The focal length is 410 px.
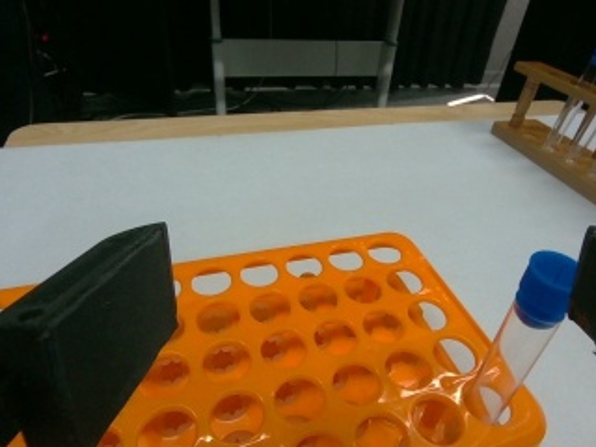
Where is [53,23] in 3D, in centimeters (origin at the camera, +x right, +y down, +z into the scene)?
(-100.0, -82.3, 174.7)

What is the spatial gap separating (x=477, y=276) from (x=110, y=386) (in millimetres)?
259

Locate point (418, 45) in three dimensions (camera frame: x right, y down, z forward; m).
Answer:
(0.707, -1.043, 2.314)

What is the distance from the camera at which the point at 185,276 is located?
0.633 ft

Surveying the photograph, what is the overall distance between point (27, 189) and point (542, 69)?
1.626 ft

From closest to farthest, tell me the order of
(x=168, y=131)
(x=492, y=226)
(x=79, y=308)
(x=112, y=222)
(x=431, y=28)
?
1. (x=79, y=308)
2. (x=112, y=222)
3. (x=492, y=226)
4. (x=168, y=131)
5. (x=431, y=28)

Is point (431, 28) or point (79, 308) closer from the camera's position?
point (79, 308)

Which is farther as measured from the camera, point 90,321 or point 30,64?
point 30,64

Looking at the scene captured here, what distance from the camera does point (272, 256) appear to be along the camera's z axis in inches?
8.11

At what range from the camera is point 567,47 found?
48.81 inches

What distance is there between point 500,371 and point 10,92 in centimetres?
147.4

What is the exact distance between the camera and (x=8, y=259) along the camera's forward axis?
0.871 ft

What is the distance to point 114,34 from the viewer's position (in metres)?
1.611

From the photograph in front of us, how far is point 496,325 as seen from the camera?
0.239 metres

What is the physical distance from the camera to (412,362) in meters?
0.162

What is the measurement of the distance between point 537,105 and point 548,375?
0.561 m

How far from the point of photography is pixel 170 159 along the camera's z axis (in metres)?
0.378

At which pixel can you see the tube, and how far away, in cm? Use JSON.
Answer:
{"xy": [520, 343], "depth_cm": 12.1}
